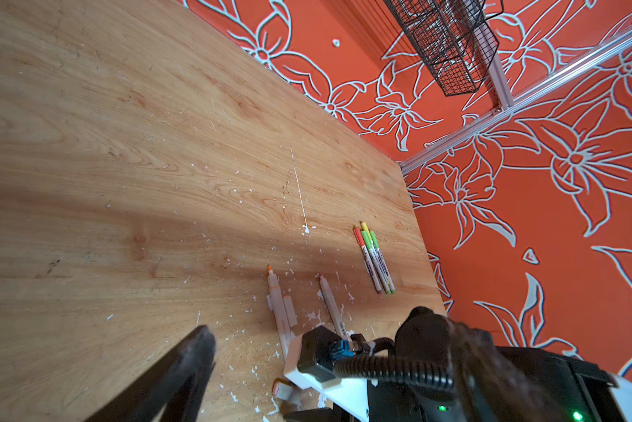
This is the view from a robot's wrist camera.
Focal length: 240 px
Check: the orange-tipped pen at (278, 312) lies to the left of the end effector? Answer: yes
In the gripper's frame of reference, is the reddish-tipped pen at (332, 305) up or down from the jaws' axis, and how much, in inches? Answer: 9.2 inches down
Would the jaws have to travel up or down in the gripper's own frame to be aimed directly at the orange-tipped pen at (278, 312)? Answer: down
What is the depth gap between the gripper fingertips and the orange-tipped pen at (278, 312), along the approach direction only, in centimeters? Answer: 16.4 centimeters
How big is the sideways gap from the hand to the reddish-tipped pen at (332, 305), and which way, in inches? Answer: 0.5 inches right
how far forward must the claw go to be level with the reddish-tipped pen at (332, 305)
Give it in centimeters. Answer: 21.9 centimeters
